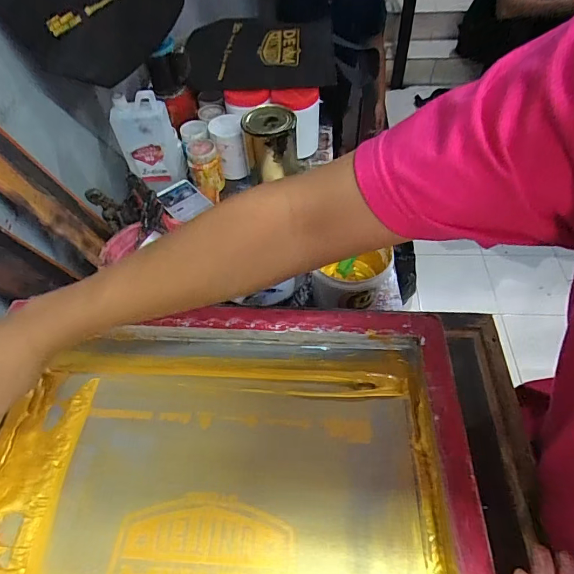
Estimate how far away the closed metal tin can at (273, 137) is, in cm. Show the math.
Edges: (269, 104), (269, 181)
Real size ≈ 16.0 cm
Apparent size = 181 - 104 = 77 px
Focal length ≈ 410 px
Depth = focal length * real size / apparent size = 410 * 16.0 / 77 = 85.2 cm
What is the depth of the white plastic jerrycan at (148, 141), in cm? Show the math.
Edges: (117, 96), (158, 192)
Real size ≈ 20.5 cm
Apparent size = sqrt((158 - 117)^2 + (192 - 96)^2) = 104 px
Depth = focal length * real size / apparent size = 410 * 20.5 / 104 = 80.8 cm
